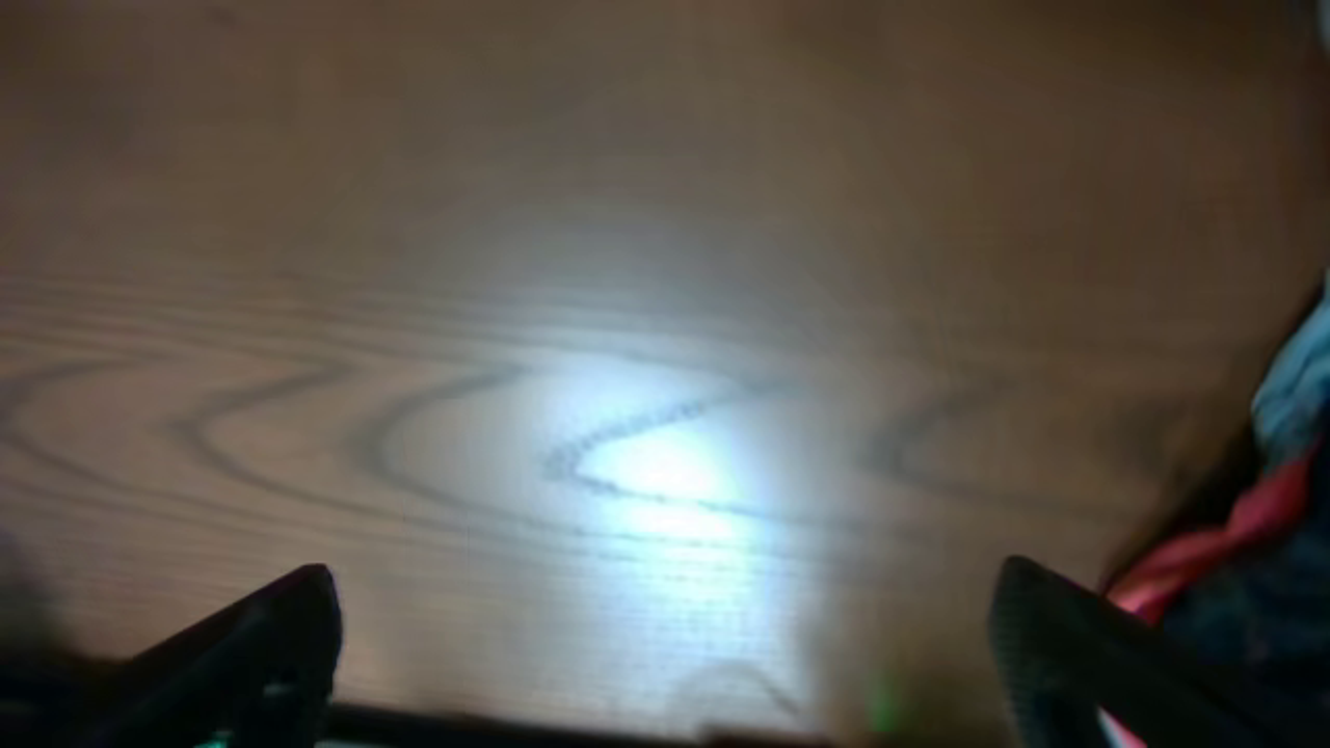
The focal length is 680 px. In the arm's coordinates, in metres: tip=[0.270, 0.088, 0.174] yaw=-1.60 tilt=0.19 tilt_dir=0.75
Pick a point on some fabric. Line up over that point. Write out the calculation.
Fabric: pixel (1291, 397)
Going straight down, the gripper lands at: (724, 326)
Gap right in the picture ≈ 0.201 m
Gap up in the picture ≈ -0.014 m
Picture right, in the arm's axes = (cos(yaw), sin(yaw)) = (cos(-1.60), sin(-1.60)) = (-0.029, -1.000)
Picture up, in the arm's axes = (-sin(yaw), cos(yaw)) = (1.000, -0.029)
Move = gap right × picture right + gap up × picture up = 0.201 × (-0.029, -1.000) + (-0.014) × (1.000, -0.029) = (-0.020, -0.201) m
Target = tip + move = (0.270, 0.088) + (-0.020, -0.201) = (0.250, -0.113) m
Distance to move = √((-0.020)² + (-0.201)²) = 0.202 m
Lined up before moving (within 0.02 m)? 0.202 ≥ 0.02, so no
